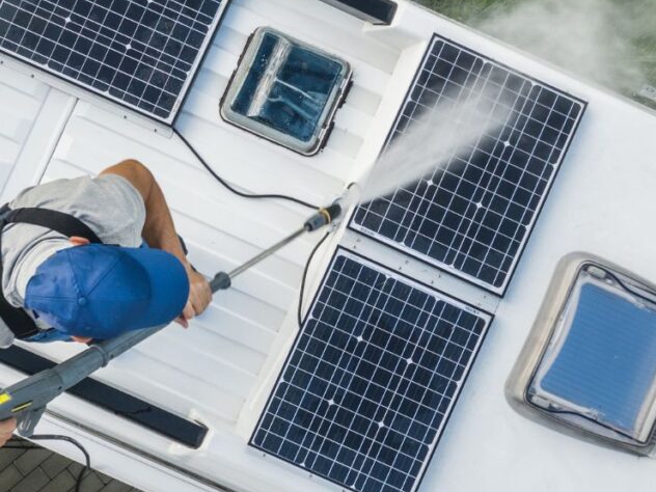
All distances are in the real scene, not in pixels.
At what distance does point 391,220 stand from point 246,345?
1124mm

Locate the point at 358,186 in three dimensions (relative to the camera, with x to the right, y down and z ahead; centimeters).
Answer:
(17, -33, 412)

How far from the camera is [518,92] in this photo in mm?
4077

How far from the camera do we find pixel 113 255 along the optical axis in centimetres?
311

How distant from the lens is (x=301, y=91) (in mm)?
4275

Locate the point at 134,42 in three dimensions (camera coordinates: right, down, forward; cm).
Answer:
(-110, -116, 428)

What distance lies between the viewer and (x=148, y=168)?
439 centimetres

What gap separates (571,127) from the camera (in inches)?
159

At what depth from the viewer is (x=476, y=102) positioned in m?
4.07

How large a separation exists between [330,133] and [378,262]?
2.75ft

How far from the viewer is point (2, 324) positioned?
135 inches

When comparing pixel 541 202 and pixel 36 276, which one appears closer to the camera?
pixel 36 276

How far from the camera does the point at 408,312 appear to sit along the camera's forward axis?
13.3 ft

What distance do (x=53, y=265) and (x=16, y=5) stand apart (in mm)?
1950

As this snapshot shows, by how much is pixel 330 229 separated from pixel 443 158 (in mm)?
749

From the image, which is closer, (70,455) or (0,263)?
(0,263)

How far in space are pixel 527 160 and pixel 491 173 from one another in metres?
0.21

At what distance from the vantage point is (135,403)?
4086mm

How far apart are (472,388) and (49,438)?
2.32 m

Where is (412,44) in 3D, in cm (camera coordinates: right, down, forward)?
(48, -114, 421)
